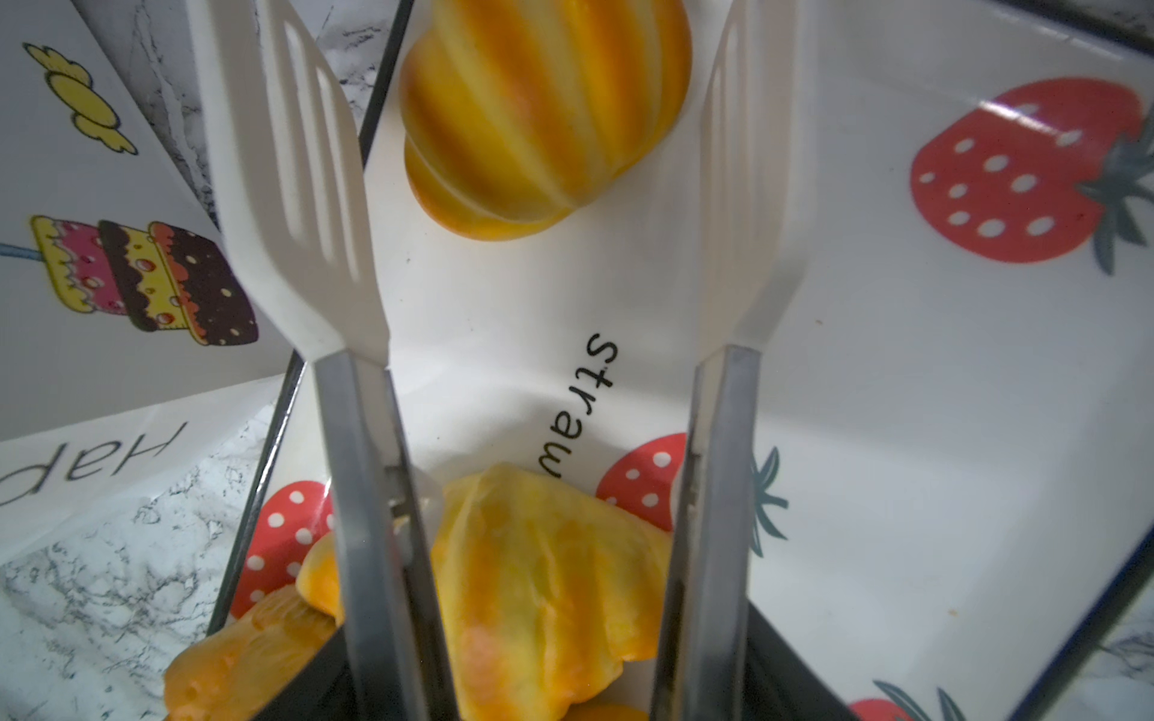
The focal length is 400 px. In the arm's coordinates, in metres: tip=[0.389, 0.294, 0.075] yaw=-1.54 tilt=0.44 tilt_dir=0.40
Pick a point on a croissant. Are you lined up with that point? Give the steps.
Croissant: pixel (537, 593)
Going straight down, the gripper lands at: (597, 514)
Gap right in the image: about -0.015 m
Gap up in the image: about -0.014 m
Image right, in the arm's axes = (cos(yaw), sin(yaw)) = (cos(-1.54), sin(-1.54)) = (0.031, -1.000)
Image up, in the arm's axes = (-sin(yaw), cos(yaw)) = (1.000, 0.031)
Move = gap right * image right + gap up * image up = -0.015 * (0.031, -1.000) + (-0.014) * (1.000, 0.031) = (-0.014, 0.015) m
Target = tip + move = (0.389, 0.294) + (-0.014, 0.015) = (0.375, 0.309) m
Length of the move = sqrt((-0.014)^2 + 0.015^2) = 0.021 m
Lined up (within 0.02 m)? 0.021 >= 0.02, so no
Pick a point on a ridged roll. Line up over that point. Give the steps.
Ridged roll: pixel (543, 113)
Going straight down, the gripper lands at: (597, 514)
Gap right in the image: about -0.012 m
Gap up in the image: about 0.104 m
Image right, in the arm's axes = (cos(yaw), sin(yaw)) = (cos(-1.54), sin(-1.54)) = (0.031, -1.000)
Image up, in the arm's axes = (-sin(yaw), cos(yaw)) = (1.000, 0.031)
Move = gap right * image right + gap up * image up = -0.012 * (0.031, -1.000) + 0.104 * (1.000, 0.031) = (0.104, 0.015) m
Target = tip + move = (0.389, 0.294) + (0.104, 0.015) = (0.493, 0.309) m
Length of the move = sqrt(0.104^2 + 0.015^2) = 0.105 m
Lined up to begin with (within 0.02 m)? 0.105 >= 0.02, so no
